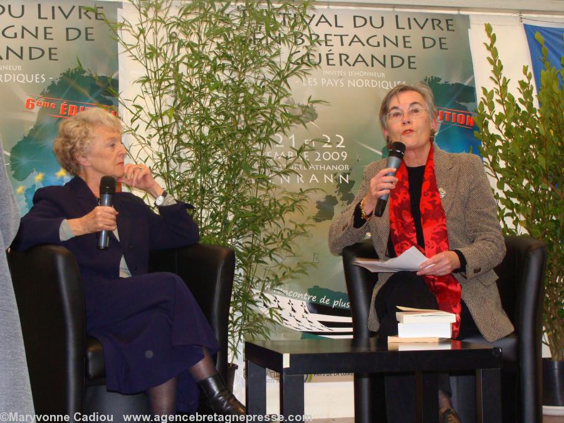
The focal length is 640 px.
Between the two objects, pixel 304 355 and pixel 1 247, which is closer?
pixel 1 247

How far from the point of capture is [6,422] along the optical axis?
0.97 metres

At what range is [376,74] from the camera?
424 cm

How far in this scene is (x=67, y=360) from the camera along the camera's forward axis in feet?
6.92

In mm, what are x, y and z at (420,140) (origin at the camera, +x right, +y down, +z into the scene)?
(586, -300, 2713)

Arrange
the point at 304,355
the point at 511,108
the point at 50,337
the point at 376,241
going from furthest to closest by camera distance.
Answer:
the point at 511,108, the point at 376,241, the point at 50,337, the point at 304,355

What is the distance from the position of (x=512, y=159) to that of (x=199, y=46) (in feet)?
6.21

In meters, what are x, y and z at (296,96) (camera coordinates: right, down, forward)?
(0.09, -0.74, 4.10)

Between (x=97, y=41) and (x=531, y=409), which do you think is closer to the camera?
(x=531, y=409)

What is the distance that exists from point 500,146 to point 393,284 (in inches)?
59.1

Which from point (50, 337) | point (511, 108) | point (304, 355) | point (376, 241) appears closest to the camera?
point (304, 355)

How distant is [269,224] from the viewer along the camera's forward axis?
3.79 meters

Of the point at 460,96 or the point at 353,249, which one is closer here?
the point at 353,249

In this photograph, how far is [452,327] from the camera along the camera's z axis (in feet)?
7.91

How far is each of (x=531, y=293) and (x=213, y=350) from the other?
123cm

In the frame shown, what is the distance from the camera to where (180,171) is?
3.88m

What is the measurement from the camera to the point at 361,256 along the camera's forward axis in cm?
273

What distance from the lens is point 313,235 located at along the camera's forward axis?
4035 mm

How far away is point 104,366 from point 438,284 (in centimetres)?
128

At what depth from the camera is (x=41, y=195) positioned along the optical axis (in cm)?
271

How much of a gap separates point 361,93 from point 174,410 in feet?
8.54

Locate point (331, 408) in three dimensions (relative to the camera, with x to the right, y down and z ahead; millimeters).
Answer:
(306, 1224, 3982)

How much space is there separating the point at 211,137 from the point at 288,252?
0.94 meters
